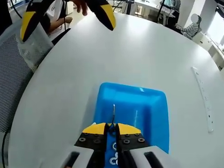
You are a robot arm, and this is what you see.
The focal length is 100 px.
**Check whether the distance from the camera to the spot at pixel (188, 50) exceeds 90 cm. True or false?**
false

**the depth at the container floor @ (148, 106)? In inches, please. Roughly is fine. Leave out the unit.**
8

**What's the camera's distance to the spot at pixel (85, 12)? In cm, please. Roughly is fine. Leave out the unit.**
16

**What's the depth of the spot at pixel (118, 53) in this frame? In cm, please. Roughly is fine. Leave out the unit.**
29

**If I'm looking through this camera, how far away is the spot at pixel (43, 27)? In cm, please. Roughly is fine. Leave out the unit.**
47

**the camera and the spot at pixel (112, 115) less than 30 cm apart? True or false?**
true

